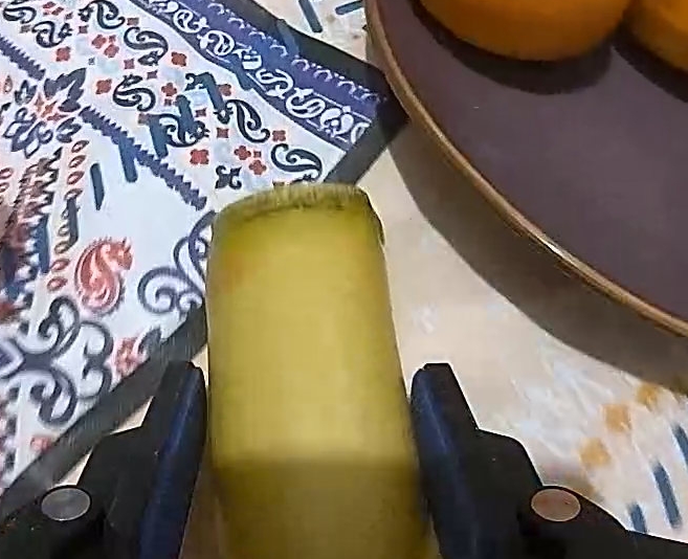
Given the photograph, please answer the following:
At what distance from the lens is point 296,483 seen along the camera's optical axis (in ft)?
0.304

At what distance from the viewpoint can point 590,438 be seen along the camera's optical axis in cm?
12.4

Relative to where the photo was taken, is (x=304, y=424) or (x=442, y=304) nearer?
(x=304, y=424)

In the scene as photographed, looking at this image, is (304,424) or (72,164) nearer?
(304,424)

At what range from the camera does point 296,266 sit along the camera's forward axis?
0.360 feet

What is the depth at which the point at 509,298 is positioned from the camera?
138 millimetres

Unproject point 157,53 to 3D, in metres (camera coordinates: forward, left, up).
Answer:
(0.164, 0.051, 0.061)

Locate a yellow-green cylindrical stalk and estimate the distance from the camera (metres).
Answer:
(320,434), 0.096 metres

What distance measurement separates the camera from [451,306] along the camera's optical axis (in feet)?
0.452

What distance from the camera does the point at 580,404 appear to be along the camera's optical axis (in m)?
0.127

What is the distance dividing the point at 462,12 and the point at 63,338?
119mm

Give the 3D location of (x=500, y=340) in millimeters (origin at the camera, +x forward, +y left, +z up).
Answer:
(134, -33, -13)

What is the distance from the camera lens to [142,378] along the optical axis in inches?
5.04

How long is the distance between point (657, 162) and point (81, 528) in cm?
15.2

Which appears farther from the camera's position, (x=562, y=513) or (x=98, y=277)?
(x=98, y=277)

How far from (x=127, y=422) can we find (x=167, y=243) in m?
0.041

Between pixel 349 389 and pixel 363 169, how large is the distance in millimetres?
68

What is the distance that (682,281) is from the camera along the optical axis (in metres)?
0.123

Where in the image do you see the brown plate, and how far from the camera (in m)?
[635, 204], 0.143 m
